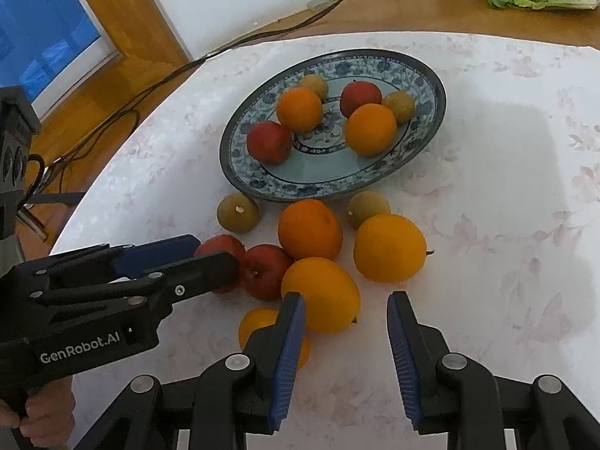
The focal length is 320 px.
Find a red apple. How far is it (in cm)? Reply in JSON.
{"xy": [264, 262], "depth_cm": 15.9}
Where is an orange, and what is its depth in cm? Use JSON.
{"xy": [308, 227], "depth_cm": 16.2}
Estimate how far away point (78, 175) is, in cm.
38.4
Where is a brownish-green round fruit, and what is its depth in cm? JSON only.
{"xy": [238, 215], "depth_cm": 19.4}
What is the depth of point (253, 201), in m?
0.20
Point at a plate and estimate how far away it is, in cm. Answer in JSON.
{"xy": [320, 167], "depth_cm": 21.7}
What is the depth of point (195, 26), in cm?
41.9
